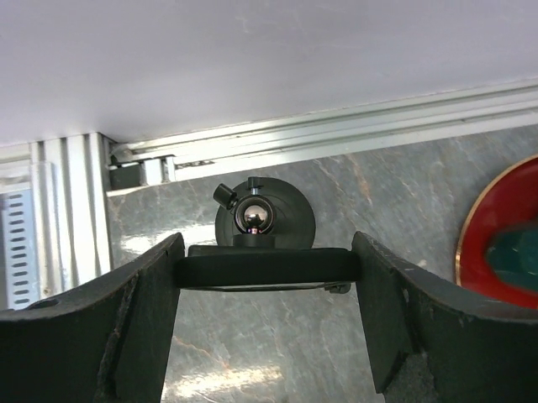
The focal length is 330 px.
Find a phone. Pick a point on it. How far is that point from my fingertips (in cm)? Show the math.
Where the fingertips would meet: pixel (270, 243), depth: about 14.9 cm
Phone: pixel (267, 267), depth: about 13.1 cm
Ahead = object depth - fingertip depth = 13.1 - 14.9 = -1.8 cm
Right of the fingertips: about -0.1 cm
Down from the fingertips: about 0.7 cm
Distance = sqrt(ahead^2 + right^2 + down^2) = sqrt((-1.8)^2 + (-0.1)^2 + 0.7^2) = 1.9 cm
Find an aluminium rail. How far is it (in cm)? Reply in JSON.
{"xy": [336, 135], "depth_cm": 43.0}
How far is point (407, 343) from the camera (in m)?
0.10
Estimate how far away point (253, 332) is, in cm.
39.1
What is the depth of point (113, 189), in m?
0.42
